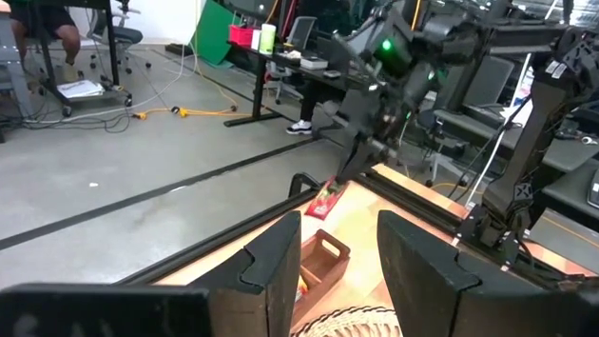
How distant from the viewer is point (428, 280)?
0.217ft

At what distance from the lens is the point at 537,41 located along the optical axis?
45.5 centimetres

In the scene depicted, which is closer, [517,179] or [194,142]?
[517,179]

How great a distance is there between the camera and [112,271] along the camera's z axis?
1343 millimetres

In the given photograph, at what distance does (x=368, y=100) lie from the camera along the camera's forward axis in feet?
1.327

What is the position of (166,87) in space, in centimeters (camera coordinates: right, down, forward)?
(-147.2, -90.2, 344.1)

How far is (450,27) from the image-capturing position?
1.325ft

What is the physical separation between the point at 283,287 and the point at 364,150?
0.373 m

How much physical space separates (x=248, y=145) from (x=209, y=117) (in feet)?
2.005

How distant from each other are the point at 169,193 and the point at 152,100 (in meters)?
1.576

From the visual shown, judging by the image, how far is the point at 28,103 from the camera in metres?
2.350

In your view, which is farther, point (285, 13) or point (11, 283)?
point (285, 13)

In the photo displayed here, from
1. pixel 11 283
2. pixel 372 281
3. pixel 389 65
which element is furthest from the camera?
pixel 11 283

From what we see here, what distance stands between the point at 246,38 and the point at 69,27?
1.653 metres

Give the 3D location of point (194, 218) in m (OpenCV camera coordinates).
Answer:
(-0.593, 0.283, 1.743)

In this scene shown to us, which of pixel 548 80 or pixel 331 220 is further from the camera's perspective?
pixel 331 220

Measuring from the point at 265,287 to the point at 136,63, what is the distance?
4.604 metres

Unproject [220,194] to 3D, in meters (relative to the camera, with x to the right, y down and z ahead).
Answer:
(-0.506, 0.168, 1.975)

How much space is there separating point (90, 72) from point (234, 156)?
6.271ft

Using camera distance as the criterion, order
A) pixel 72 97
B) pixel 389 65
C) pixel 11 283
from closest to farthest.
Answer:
pixel 389 65 < pixel 11 283 < pixel 72 97

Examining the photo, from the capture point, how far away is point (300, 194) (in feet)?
2.370

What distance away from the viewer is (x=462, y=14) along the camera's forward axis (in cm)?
41.2

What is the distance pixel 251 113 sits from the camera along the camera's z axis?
323.4cm
